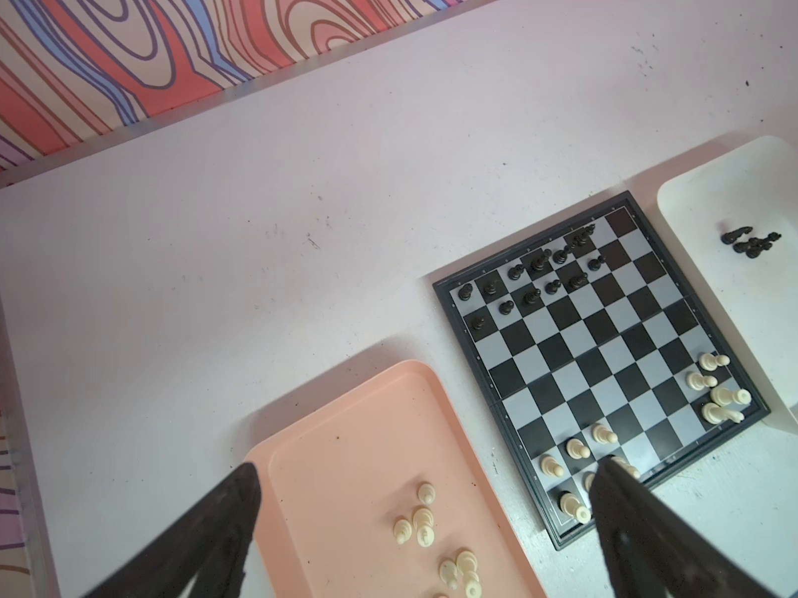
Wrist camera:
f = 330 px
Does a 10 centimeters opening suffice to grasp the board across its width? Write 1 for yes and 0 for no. 0
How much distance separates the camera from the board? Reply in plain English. In camera coordinates, the board has a depth of 33.2 centimeters.
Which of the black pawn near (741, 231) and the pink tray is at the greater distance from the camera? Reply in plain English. For the black pawn near (741, 231) versus the pink tray, the deeper object is the black pawn.
